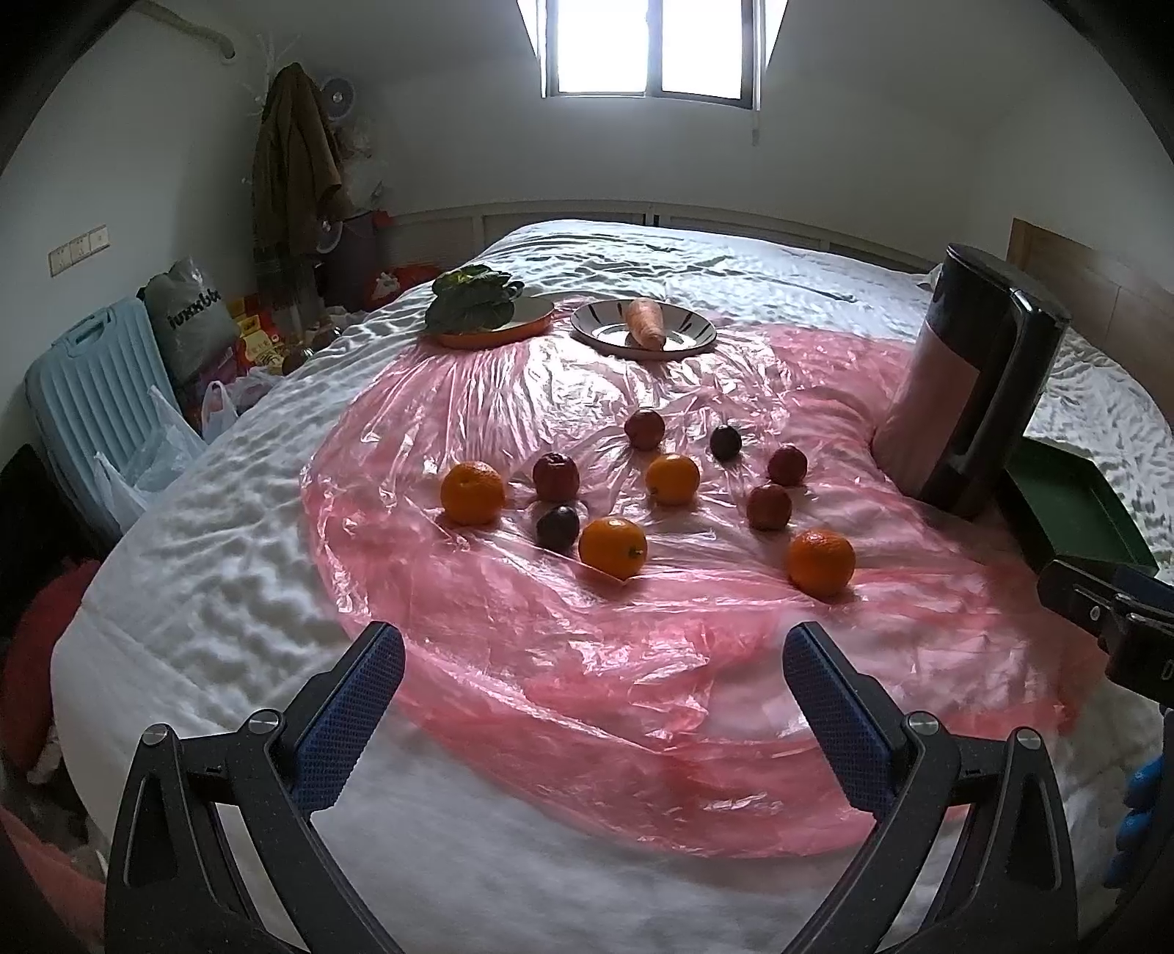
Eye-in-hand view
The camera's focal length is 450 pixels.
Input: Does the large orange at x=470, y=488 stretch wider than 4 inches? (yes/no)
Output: No.
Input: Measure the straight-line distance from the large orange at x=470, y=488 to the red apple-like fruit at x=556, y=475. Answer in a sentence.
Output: The real-world distance between the large orange at x=470, y=488 and the red apple-like fruit at x=556, y=475 is approximately 2.4 inches.
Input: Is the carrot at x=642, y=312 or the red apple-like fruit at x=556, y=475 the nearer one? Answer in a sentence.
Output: Comparing the carrot at x=642, y=312 with the red apple-like fruit at x=556, y=475, the nearer to the camera is the red apple-like fruit.
